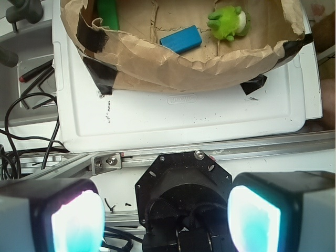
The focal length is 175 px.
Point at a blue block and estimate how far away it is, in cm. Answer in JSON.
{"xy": [181, 39], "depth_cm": 27.4}
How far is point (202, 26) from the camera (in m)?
0.28
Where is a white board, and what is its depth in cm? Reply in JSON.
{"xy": [183, 116], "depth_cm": 28.3}
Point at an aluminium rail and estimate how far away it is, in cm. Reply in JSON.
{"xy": [236, 152], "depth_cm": 27.6}
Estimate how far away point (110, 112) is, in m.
0.29
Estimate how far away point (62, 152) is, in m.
0.29
